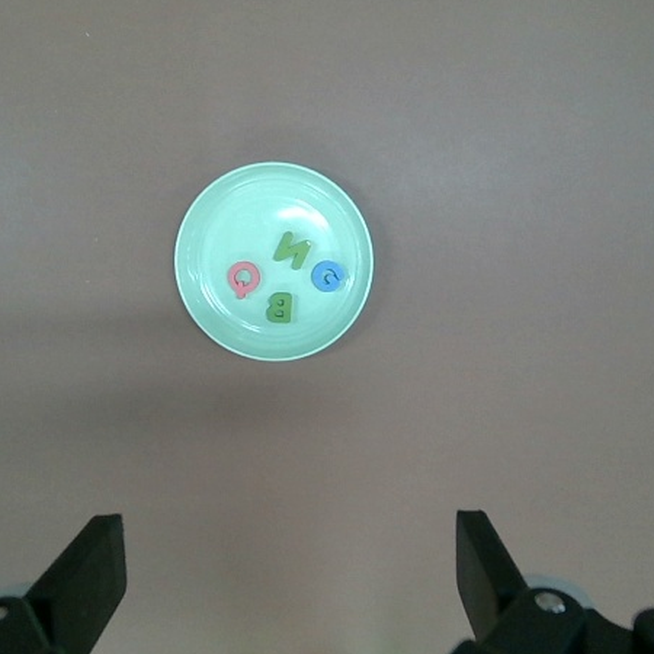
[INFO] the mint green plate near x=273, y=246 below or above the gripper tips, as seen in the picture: Above.
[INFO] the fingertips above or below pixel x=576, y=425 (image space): Below.
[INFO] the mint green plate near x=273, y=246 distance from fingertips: 44 cm.
